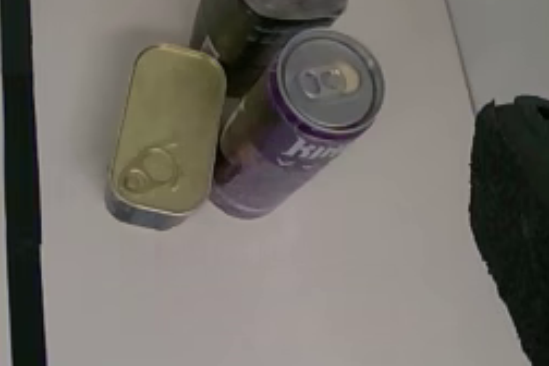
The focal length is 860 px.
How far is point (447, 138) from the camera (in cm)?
59.2
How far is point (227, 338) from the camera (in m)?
0.493
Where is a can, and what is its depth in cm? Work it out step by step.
Position in the image: (316, 96)
Endpoints: (249, 93), (332, 160)
Size in the image = √((332 − 249)² + (160 − 93)²) = 107 px
True size ≈ 5.2 cm
Distance = focal length × true size ÷ size in the image = 860 × 5.2 ÷ 107 = 41.8 cm
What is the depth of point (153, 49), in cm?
50.3
